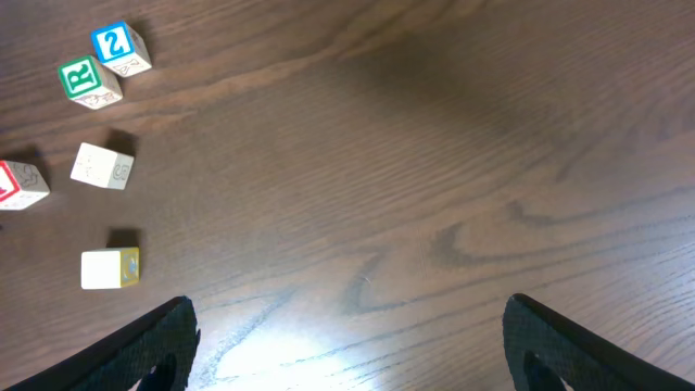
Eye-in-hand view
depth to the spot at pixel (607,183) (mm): 328
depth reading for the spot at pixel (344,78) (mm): 326
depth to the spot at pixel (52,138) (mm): 315
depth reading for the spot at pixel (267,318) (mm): 312
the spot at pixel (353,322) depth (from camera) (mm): 314
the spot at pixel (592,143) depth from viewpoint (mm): 329
